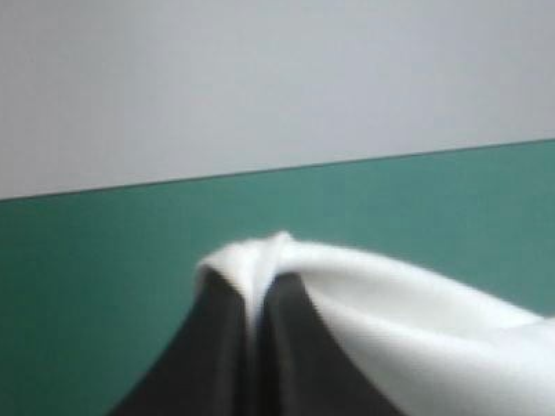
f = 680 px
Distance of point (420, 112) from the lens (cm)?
68.8 cm, roughly.
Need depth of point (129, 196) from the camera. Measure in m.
The depth is 0.542 m.
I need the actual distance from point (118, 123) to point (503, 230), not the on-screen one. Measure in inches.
They're about 14.1 in apart.
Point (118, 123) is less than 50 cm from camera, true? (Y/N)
N.
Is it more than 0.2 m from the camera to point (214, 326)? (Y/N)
N.
